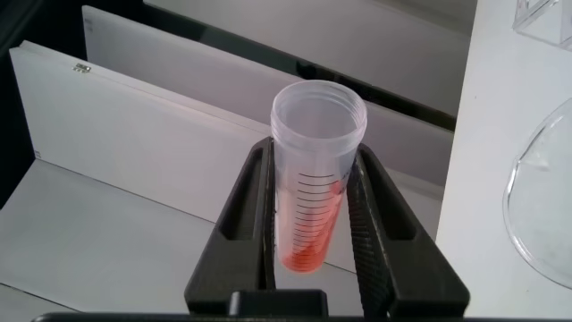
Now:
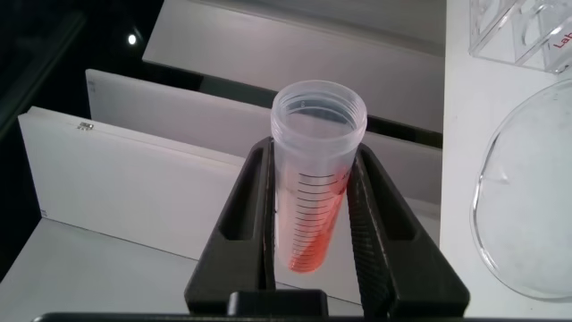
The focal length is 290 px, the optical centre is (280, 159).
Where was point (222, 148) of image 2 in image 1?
[222, 105]
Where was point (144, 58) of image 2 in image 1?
[145, 1]
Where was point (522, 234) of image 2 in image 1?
[564, 224]
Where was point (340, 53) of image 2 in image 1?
[353, 16]
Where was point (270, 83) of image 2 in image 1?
[277, 41]
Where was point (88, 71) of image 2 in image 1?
[84, 7]
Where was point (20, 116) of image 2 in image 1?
[11, 50]
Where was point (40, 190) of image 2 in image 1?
[34, 130]
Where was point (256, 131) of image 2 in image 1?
[260, 92]
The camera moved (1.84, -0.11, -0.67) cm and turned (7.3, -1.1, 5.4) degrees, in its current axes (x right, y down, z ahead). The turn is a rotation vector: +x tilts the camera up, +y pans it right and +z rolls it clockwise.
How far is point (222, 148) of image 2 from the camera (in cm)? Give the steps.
In image 1: (222, 105)
Lens distortion: small
Without the rotation = (222, 105) rotated by (-7.3, 1.1, -5.4) degrees = (226, 148)
Parallax in x = 226 - 222 = 4 px, too small to triangulate
Depth by eye ≈ 116.7 cm
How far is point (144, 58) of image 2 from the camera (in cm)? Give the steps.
In image 1: (145, 1)
Lens distortion: small
Without the rotation = (145, 1) rotated by (-7.3, 1.1, -5.4) degrees = (147, 59)
Parallax in x = 147 - 144 = 3 px, too small to triangulate
Depth by eye ≈ 152.9 cm
